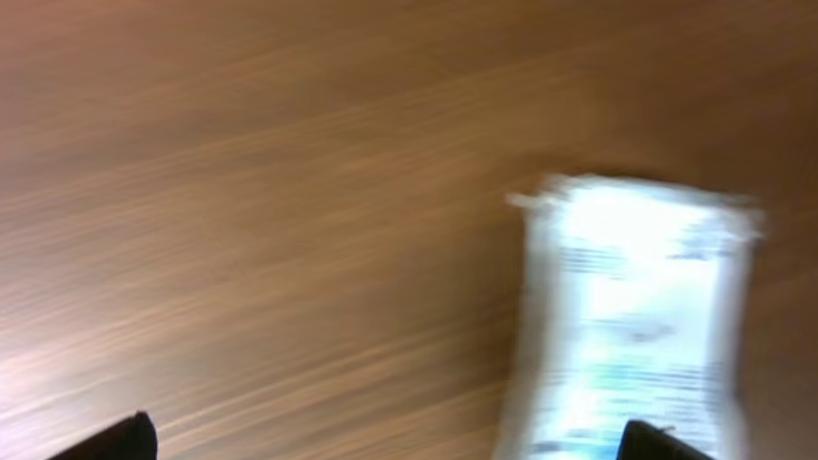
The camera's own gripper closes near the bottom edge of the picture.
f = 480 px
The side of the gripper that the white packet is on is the right.
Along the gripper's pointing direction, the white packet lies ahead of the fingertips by 70 mm.
